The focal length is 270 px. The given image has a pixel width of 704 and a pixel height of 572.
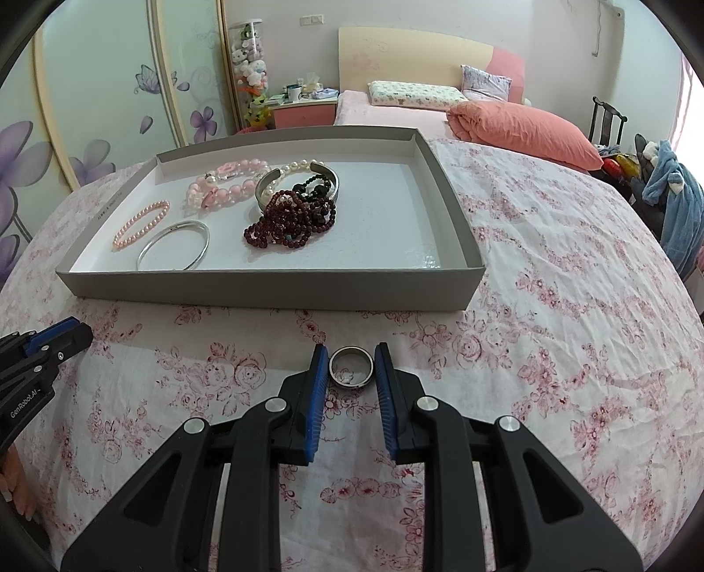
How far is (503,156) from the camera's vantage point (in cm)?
29.3

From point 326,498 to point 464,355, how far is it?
94 mm

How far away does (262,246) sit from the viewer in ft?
0.571

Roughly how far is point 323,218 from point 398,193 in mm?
75

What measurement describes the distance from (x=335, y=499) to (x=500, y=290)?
0.482ft

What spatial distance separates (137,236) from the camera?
0.191 metres

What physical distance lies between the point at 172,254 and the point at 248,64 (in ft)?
6.654

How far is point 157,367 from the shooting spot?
12.0cm

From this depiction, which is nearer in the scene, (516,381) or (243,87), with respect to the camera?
(516,381)

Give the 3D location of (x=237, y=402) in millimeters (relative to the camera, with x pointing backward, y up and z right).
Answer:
(-112, -55, -54)

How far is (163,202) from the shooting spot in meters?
0.221

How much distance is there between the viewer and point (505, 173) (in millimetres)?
259

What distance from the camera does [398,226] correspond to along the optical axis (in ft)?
0.618

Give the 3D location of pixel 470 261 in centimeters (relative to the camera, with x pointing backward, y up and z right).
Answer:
(-13.3, 1.3, 6.2)

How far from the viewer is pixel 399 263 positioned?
0.165 m

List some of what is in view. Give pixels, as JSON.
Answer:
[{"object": "ring", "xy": [351, 373]}]

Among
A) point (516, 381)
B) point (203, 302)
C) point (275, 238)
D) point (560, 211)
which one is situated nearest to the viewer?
point (516, 381)

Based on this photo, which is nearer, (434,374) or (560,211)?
(434,374)
